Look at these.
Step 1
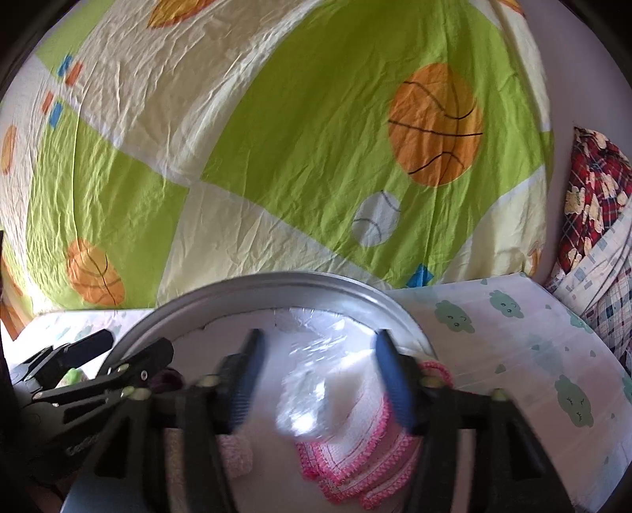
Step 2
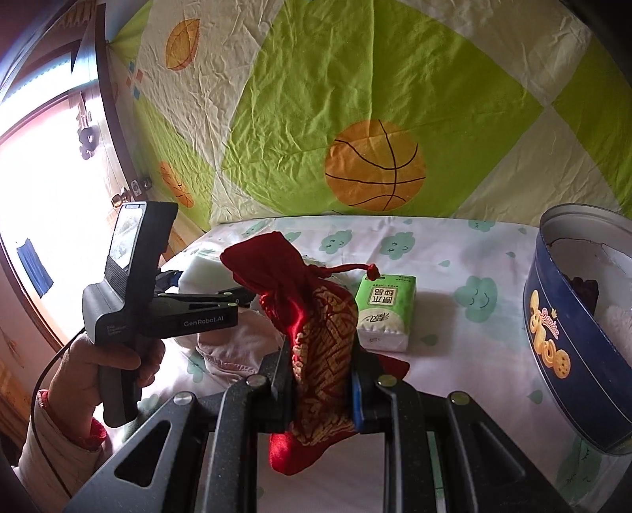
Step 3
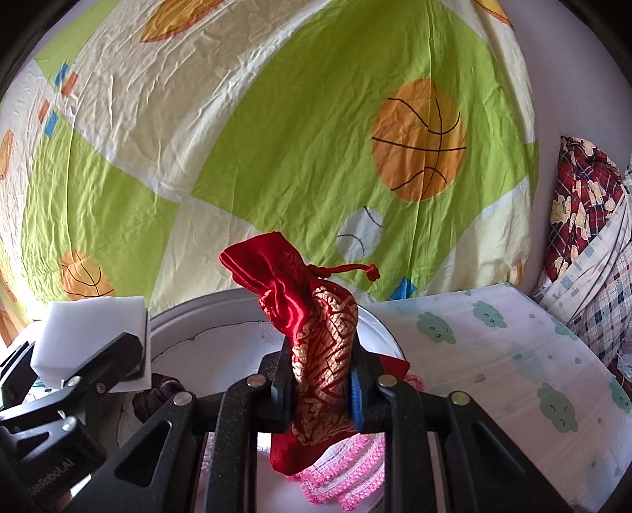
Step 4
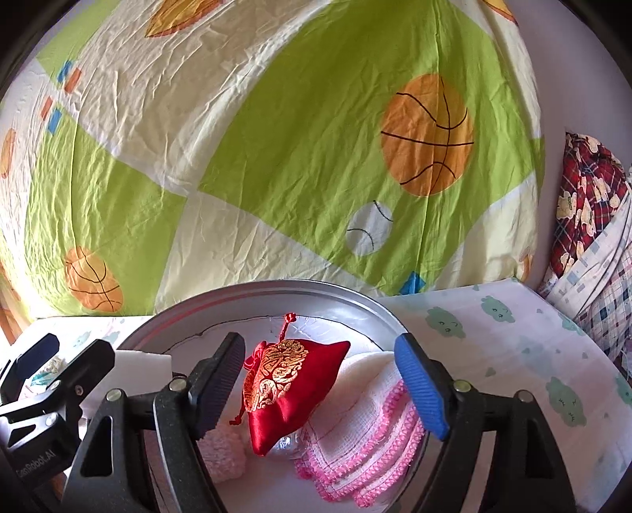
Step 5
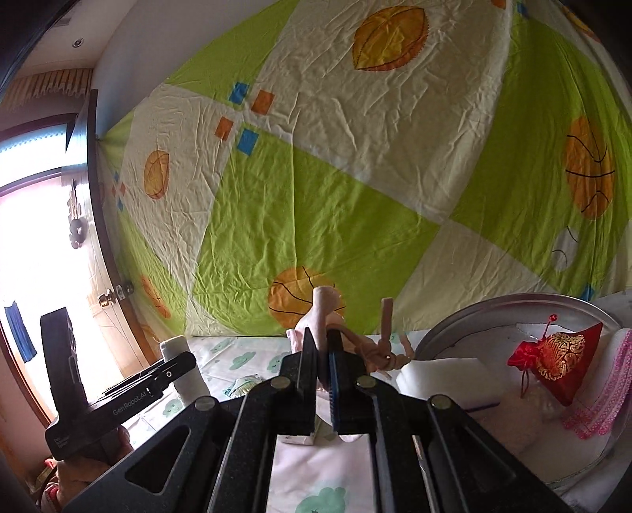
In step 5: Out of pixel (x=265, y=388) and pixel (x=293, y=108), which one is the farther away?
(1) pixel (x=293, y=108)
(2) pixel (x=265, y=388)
1
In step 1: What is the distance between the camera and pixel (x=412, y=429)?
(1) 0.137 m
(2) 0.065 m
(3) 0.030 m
2
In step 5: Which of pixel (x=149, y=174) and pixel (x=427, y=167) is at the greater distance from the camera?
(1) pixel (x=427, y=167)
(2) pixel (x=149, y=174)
2
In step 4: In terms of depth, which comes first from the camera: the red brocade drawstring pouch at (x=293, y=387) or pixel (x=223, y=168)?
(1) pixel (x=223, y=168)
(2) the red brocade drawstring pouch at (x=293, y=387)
2
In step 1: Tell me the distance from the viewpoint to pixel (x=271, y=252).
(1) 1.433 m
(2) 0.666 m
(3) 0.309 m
3
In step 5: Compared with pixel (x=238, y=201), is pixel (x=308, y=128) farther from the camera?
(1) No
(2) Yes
1
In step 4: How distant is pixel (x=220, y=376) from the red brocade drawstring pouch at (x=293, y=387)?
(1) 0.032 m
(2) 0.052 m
2
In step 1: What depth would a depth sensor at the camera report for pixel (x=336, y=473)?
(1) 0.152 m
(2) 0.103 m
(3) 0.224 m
2
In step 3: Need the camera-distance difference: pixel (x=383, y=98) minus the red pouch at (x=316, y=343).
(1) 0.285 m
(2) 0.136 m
2
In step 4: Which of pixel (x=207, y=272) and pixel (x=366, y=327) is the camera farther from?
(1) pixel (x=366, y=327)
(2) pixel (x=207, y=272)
2
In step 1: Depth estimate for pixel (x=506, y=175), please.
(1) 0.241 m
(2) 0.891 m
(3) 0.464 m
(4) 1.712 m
1
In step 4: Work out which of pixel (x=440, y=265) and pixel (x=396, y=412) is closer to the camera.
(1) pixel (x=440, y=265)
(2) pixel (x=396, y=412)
2
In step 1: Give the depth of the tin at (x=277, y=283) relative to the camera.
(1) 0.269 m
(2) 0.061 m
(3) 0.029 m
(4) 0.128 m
1
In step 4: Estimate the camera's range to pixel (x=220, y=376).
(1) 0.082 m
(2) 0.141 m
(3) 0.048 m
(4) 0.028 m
1
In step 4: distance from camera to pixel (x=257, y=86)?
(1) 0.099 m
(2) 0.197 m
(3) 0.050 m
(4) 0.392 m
2
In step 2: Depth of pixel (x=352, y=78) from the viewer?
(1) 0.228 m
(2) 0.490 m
1
